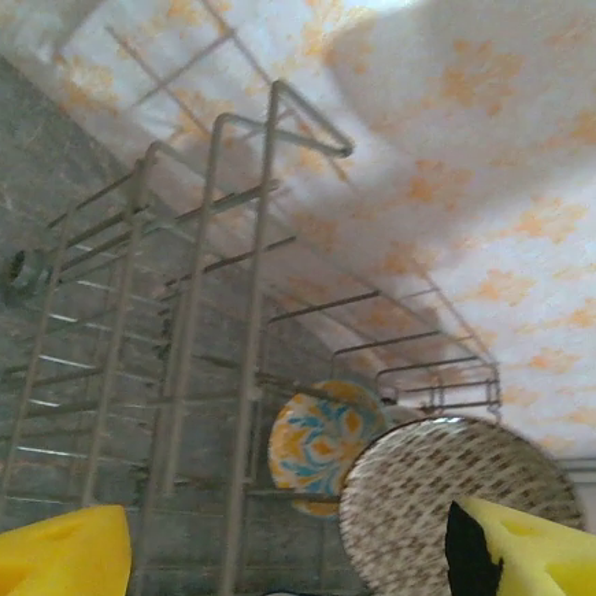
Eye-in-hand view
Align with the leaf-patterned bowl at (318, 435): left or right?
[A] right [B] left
A

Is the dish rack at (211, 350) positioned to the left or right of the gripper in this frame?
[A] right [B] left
B

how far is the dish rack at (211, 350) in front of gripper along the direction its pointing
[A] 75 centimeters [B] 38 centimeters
B

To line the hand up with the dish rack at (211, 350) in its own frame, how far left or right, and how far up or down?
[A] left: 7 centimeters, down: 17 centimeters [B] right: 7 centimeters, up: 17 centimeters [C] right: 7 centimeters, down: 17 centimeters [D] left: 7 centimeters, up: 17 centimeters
A

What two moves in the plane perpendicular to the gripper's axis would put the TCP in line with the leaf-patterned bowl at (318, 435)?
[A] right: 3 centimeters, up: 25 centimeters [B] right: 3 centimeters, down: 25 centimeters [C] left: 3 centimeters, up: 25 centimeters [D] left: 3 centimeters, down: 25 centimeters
B

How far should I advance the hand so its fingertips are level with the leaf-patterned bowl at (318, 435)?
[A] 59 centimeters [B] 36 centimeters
B

